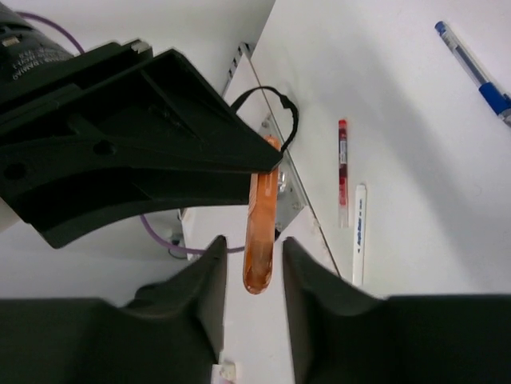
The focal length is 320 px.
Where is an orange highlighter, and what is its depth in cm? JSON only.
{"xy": [258, 263], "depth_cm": 13.1}
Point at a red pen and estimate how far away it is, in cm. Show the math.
Pixel: (343, 126)
Opposite edges: (343, 119), (343, 227)
Size in the image = 227 - 119 = 108 px
Actual size ~ 14.0 cm
Distance = focal length * actual size / size in the image = 320 * 14.0 / 108 = 41.5 cm
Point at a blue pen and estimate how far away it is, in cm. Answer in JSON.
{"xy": [497, 100], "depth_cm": 25.0}
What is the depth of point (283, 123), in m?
0.540
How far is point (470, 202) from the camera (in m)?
0.272
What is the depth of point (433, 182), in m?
0.303
